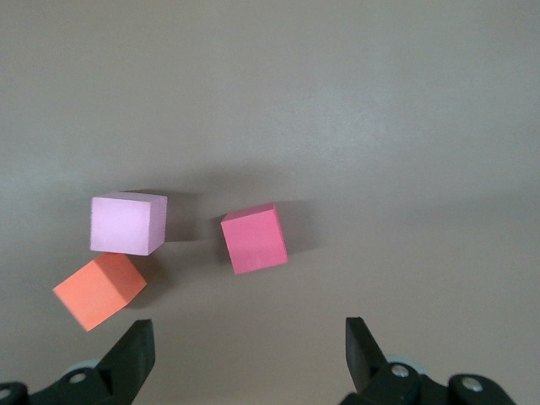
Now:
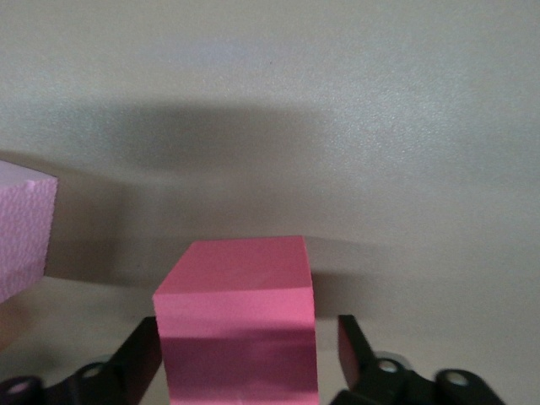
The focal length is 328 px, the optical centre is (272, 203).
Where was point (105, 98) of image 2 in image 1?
[184, 159]
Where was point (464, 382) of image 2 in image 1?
on the gripper
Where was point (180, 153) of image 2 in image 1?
[217, 175]
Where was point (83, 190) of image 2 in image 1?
[178, 199]
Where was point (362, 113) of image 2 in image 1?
[289, 145]
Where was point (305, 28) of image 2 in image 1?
[259, 117]
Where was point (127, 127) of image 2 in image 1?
[194, 169]
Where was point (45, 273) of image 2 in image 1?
[165, 241]
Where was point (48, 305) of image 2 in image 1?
[168, 255]
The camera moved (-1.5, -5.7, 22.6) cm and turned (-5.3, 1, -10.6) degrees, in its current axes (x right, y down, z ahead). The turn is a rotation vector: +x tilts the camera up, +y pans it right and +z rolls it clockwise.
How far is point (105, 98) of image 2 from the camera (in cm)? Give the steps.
In image 1: (184, 159)
Lens distortion: small
With the camera's turn undone = (184, 159) rotated by (5.3, -1, 10.6) degrees = (189, 111)
Disparity in x = 189 - 105 = 84 px
Pixels from centre = 189 - 272 = -83 px
Depth = (focal length × move right - pixels from centre × move ahead) / disparity = (328 × (-1.5) - (-83) × 22.6) / 84 = (-492 - (-1875.8)) / 84 = 1383.8 / 84 = 16.5 cm
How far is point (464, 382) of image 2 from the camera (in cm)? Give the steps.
In image 1: it moves with the camera, so can't triangulate
Estimated depth ≈ 9.5 cm
